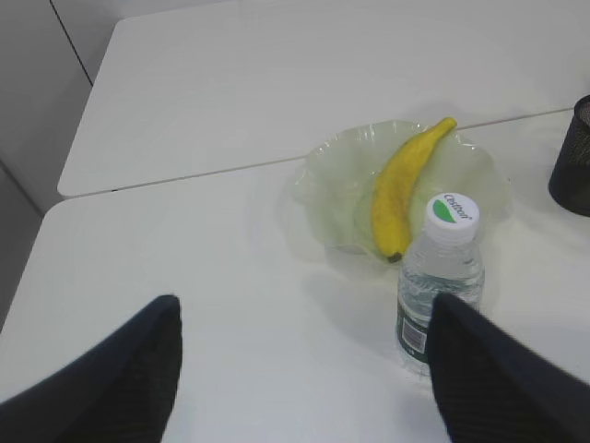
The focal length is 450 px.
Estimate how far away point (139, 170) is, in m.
0.642
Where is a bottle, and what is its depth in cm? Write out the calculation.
Position in the image: (441, 262)
Edge pixels: (398, 282), (482, 285)
Apparent size = sqrt((482 - 398)^2 + (285 - 282)^2) = 84 px
Real size ≈ 5.7 cm
Depth = focal length * real size / apparent size = 450 * 5.7 / 84 = 30.5 cm
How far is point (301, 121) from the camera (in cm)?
67.8
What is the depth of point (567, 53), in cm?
72.0
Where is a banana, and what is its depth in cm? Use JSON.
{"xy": [394, 185], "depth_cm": 49.4}
